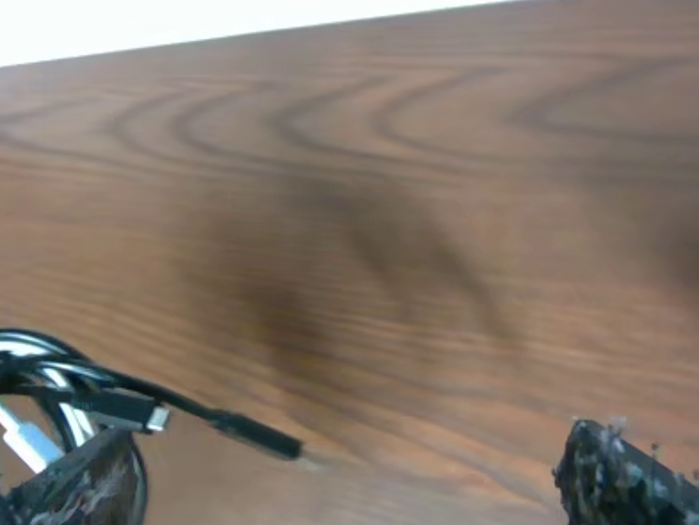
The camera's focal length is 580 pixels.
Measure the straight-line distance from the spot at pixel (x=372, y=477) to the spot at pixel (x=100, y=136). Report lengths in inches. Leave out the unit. 17.4
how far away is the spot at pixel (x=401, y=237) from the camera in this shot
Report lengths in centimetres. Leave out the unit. 39.7
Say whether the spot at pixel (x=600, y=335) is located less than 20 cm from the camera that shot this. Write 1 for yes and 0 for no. 0
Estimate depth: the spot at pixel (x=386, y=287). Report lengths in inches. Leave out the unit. 15.2
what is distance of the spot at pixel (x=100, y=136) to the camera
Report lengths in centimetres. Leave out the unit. 58.3
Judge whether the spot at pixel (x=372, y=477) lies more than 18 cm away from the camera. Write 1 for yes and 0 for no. 1
